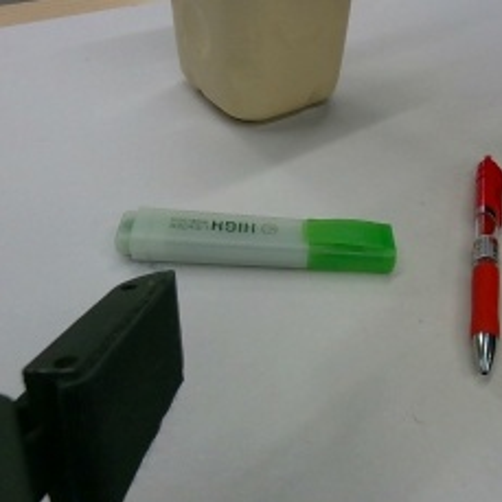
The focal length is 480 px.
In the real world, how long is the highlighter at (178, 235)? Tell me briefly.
End to end, the highlighter at (178, 235) spans about 4.7 inches.

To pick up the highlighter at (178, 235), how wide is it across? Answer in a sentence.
The physical width of the highlighter at (178, 235) comes out to 0.9 inches.

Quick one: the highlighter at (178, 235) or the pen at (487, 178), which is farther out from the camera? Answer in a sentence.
Looking at the pen at (487, 178) and the highlighter at (178, 235), the one further back is the pen.

